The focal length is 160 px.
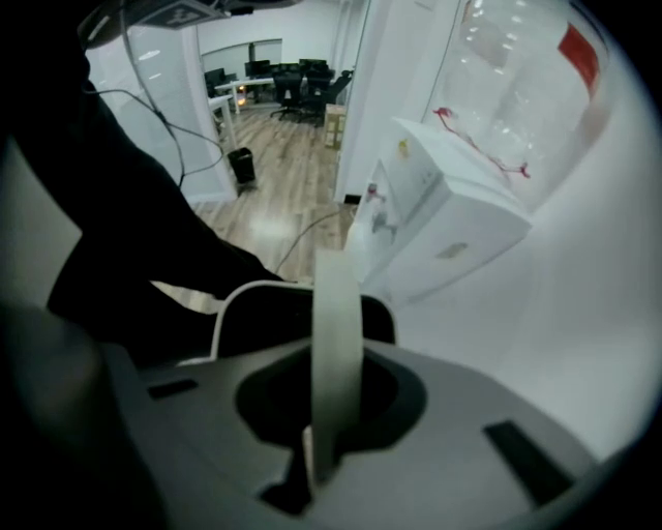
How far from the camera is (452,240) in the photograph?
235mm

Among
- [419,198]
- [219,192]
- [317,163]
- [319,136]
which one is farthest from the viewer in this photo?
[319,136]

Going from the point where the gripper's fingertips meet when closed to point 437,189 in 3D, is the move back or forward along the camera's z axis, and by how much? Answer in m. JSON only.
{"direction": "forward", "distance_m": 0.058}

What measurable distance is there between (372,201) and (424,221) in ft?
0.765

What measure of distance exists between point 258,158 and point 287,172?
50.4 centimetres

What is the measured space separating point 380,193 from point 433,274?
0.262 m

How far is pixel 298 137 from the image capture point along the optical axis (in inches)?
74.62

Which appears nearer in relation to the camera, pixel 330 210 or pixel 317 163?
pixel 330 210

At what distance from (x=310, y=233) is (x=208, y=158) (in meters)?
0.943

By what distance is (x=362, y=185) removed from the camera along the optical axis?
1.121m

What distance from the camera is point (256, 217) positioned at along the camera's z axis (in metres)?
1.105

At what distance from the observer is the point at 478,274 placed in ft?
1.089

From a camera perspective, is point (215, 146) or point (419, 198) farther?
point (215, 146)

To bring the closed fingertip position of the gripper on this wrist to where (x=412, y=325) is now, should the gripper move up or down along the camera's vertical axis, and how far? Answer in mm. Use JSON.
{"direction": "down", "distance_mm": 231}

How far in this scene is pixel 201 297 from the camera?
2.572ft

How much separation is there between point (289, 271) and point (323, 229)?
401 mm

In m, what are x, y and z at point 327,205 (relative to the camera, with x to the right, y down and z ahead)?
(-0.046, -0.462, 1.241)

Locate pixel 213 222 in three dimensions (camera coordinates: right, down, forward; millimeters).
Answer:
(-946, -313, 1041)

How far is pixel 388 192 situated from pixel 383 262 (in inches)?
6.21

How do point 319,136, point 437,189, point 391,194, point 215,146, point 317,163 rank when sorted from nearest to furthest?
point 437,189 → point 391,194 → point 215,146 → point 317,163 → point 319,136

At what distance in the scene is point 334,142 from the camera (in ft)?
5.691

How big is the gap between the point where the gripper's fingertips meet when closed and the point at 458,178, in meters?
0.229

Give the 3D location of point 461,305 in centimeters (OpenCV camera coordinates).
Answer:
(38.5, 13.3, 37.9)

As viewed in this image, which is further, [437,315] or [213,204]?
[213,204]

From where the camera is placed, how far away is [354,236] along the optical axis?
1.781 ft

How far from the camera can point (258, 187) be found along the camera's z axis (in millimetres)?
1268

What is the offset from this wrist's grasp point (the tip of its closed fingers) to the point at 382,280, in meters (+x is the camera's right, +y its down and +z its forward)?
(0.145, -0.001, 0.319)
